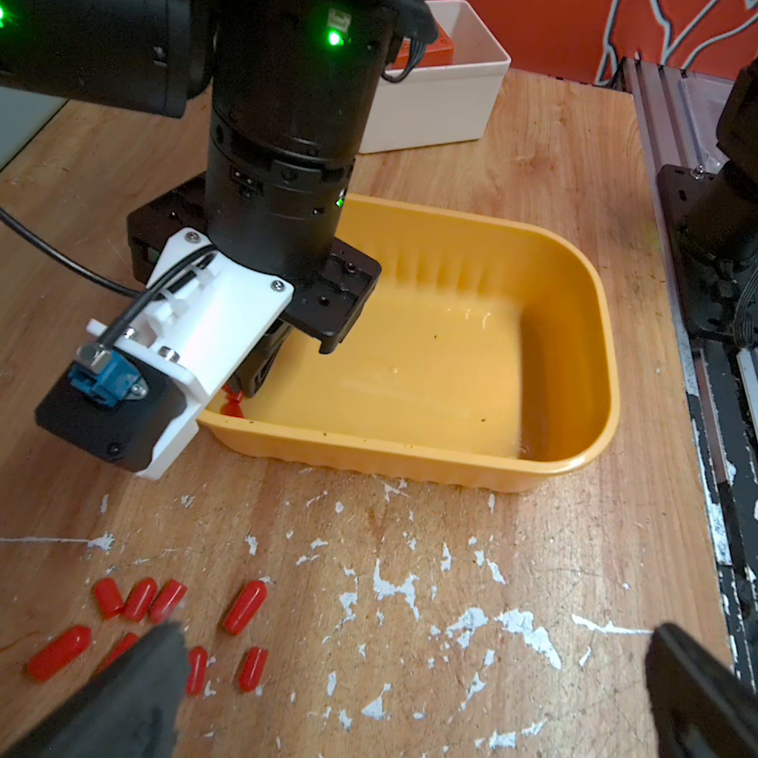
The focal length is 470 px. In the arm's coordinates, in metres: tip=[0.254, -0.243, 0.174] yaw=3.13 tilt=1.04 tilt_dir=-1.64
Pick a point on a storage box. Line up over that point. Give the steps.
Storage box: pixel (436, 108)
Where the gripper would land: (378, 676)
Offset right in the image ≈ 0.038 m
Offset up in the image ≈ 0.409 m
Image right, in the arm's axes = (cos(yaw), sin(yaw)) = (cos(3.13), sin(3.13)) = (-1.000, 0.012)
Image up, in the arm's axes = (-sin(yaw), cos(yaw)) = (-0.012, -1.000)
Move = offset right × image right + offset up × image up = 0.038 × (-1.000, 0.012) + 0.409 × (-0.012, -1.000) = (-0.043, -0.409) m
Target = tip + move = (0.254, -0.243) + (-0.043, -0.409) = (0.211, -0.652) m
Length of the move = √((-0.043)² + (-0.409)²) = 0.411 m
Lined up already (within 0.02 m)? 0.411 ≥ 0.02, so no
